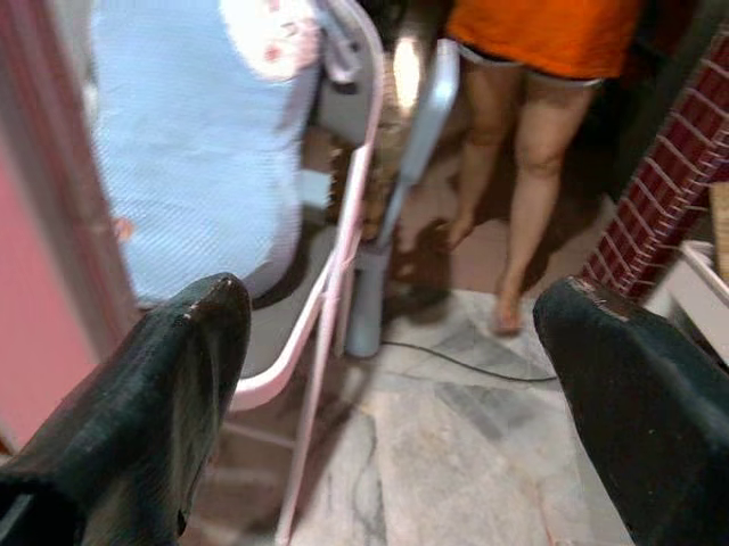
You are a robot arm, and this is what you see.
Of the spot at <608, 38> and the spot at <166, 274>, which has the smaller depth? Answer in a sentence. Between the spot at <166, 274> and the spot at <608, 38>, the nearer to the camera turns out to be the spot at <166, 274>.
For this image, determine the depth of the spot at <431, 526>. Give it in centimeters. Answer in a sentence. The distance from the camera to the spot at <431, 526> comes out to 84.2 cm.
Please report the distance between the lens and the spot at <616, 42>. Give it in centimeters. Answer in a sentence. The spot at <616, 42> appears at a camera distance of 90.4 cm.
